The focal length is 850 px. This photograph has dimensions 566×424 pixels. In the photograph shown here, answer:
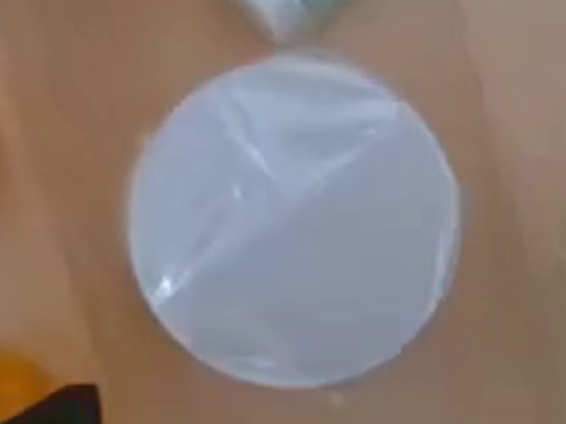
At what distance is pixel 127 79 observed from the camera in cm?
18.4

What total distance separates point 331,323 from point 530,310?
7.9cm

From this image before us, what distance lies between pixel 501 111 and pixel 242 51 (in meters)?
0.055

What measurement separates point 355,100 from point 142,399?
9.9cm

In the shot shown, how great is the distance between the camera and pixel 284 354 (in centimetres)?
11.7

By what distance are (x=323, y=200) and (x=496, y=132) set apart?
0.248 feet

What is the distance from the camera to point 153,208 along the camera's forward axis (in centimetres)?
11.8

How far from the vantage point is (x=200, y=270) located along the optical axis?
0.118 metres

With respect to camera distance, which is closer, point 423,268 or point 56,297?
point 423,268

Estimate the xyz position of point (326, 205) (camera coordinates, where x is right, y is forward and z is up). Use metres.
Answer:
(0.006, 0.117, 0.001)

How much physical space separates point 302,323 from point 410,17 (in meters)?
0.087

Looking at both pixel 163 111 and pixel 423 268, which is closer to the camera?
pixel 423 268

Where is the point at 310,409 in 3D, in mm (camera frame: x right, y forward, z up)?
(6, 185, -43)

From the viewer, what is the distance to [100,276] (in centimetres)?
18.6

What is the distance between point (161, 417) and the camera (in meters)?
0.187

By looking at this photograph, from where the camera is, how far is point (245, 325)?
11.7 cm

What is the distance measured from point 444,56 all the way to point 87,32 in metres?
0.075

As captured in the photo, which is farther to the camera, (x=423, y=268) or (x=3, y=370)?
(x=3, y=370)

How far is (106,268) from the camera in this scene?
7.32 inches

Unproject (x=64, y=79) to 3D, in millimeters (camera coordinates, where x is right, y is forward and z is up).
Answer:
(-47, 185, 28)

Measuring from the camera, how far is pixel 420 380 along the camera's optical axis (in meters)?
0.183
